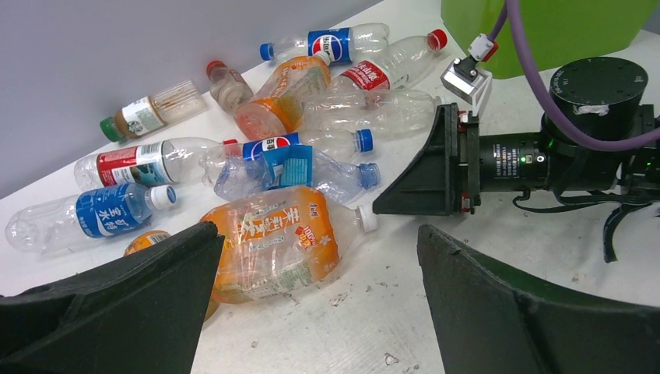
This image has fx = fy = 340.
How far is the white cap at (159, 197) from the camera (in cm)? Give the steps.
Physical size ≈ 3.2 cm
Opposite edges: (151, 200), (175, 192)
Size in pixels = √((175 − 151)² + (200 − 192)²) = 25 px
Distance = focal length × physical size / size in pixels = 340 × 3.2 / 25 = 43.5 cm
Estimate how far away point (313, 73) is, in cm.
49.1
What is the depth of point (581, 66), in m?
0.246
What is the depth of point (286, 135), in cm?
45.4
